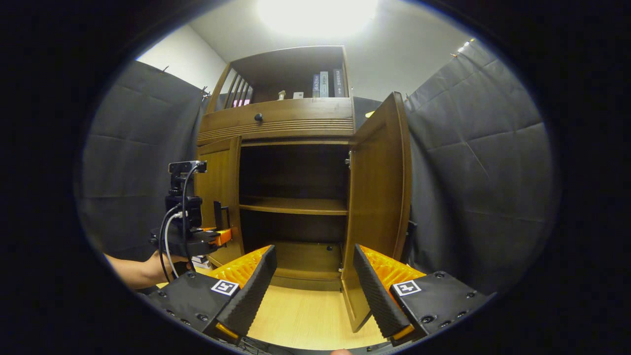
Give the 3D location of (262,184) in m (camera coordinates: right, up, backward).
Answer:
(-0.301, -0.021, -0.829)

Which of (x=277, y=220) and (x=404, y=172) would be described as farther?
(x=277, y=220)

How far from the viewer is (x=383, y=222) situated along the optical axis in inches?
7.38

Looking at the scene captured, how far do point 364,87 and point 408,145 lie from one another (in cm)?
156.2

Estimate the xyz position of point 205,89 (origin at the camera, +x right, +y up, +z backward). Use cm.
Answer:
(-108.9, 101.9, -100.5)

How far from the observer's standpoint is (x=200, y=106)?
0.959 metres

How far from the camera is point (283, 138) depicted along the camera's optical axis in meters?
0.441

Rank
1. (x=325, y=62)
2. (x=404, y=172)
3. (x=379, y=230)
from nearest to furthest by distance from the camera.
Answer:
(x=404, y=172)
(x=379, y=230)
(x=325, y=62)

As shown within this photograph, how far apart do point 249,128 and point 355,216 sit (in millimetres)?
423

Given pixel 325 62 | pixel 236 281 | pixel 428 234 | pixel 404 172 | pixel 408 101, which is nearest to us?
pixel 236 281

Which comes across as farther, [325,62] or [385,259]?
[325,62]

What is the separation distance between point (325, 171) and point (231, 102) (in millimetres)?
650

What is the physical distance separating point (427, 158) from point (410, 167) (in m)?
0.962

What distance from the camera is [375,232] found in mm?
213

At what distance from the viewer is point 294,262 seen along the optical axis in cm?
59.1

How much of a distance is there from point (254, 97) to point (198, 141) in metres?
0.594

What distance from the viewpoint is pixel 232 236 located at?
0.355 metres

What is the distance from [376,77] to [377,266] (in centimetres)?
182.1

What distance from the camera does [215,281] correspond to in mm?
60

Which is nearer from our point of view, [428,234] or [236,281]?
[236,281]

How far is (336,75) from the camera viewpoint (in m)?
0.569

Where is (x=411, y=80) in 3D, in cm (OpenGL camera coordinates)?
(100.9, 121.5, -113.0)

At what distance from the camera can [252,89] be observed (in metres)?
0.828
